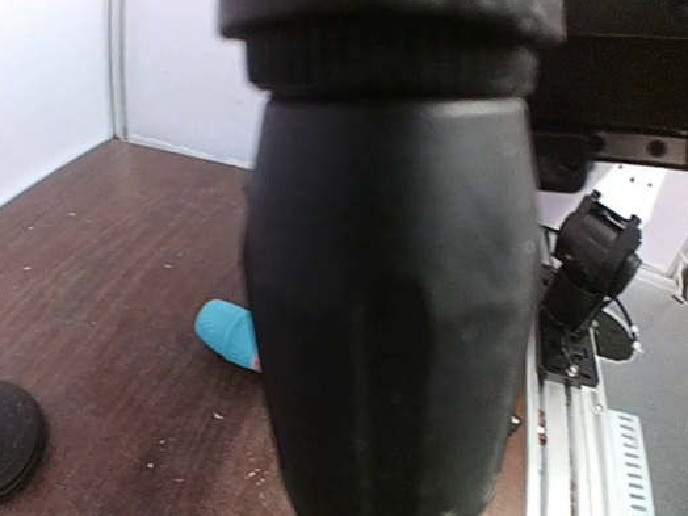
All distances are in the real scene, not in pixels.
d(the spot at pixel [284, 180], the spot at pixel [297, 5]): 17 mm
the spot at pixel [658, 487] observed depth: 288 mm
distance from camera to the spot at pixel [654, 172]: 334 mm
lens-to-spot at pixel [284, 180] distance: 43 mm
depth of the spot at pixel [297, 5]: 37 mm
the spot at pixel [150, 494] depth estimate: 257 mm
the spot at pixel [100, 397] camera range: 312 mm
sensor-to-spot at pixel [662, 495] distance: 281 mm
